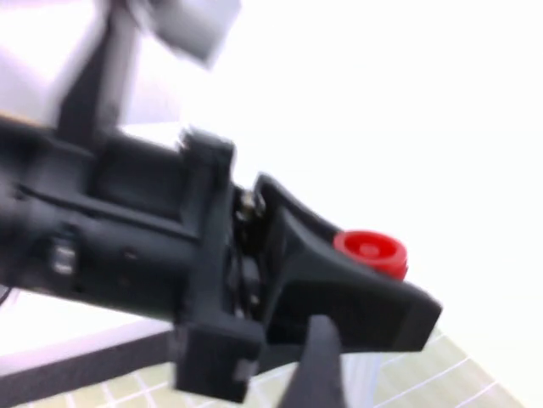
[request] Compare the depth of pixel (469, 206) and pixel (156, 120). Which is farther? Return JSON.
[reply] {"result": "pixel (156, 120)"}
[request] What is the distance between the camera and pixel (129, 371) (centimeters)? Return JSON.
[reply] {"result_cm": 65.1}
[request] What is the range offset of pixel (326, 123) behind pixel (467, 103) (centimeters)? Return JSON.
[reply] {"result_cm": 20.4}
[request] From where this photo was taken, how far away is pixel (339, 22) (centimeters)? Return JSON.
[reply] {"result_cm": 81.3}
[request] Report the depth value at pixel (143, 90). Report lengths in centimeters. Return JSON.
[reply] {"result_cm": 101.0}
[request] How far apart, point to point, are pixel (469, 206) and pixel (339, 22) (centimeters)? Return JSON.
[reply] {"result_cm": 35.0}
